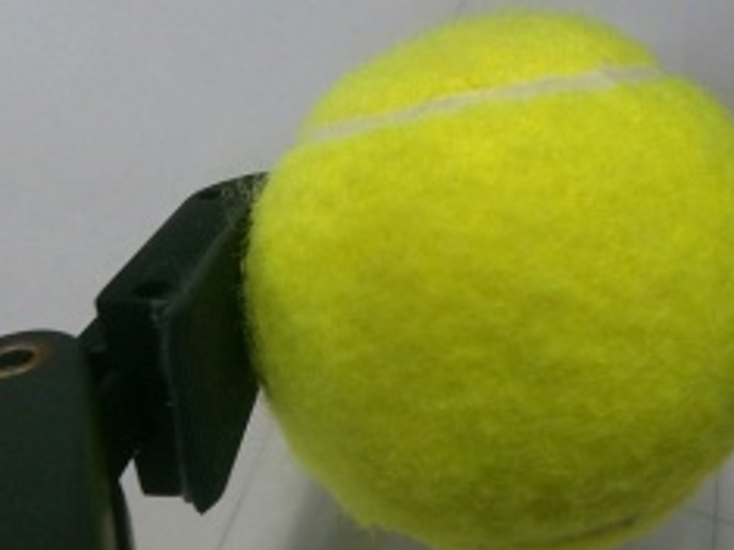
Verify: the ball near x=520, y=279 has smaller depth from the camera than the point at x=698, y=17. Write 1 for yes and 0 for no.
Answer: 1
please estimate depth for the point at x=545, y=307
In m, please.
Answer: ~0.06 m.
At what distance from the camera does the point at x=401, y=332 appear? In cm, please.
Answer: ~7 cm.
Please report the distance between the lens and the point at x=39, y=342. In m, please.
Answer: ~0.08 m.
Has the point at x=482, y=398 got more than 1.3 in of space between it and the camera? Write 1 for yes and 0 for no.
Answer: 1
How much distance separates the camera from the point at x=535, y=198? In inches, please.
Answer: ~2 in.
